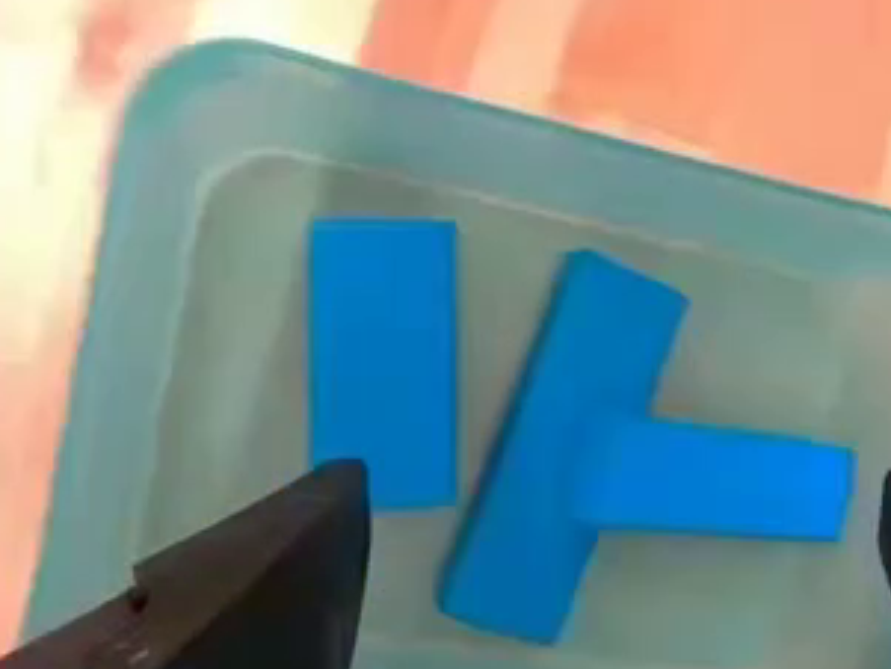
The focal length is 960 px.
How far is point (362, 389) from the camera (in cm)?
20.7
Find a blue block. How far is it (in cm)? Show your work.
Pixel: (596, 365)
Endpoints: (491, 632), (631, 270)
Apparent size = sqrt((631 - 491)^2 + (632 - 270)^2) = 388 px
Physical size: about 9.3 cm
Depth = focal length * physical size / apparent size = 960 * 9.3 / 388 = 23.0 cm
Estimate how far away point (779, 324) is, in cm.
25.8
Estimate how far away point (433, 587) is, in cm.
23.8
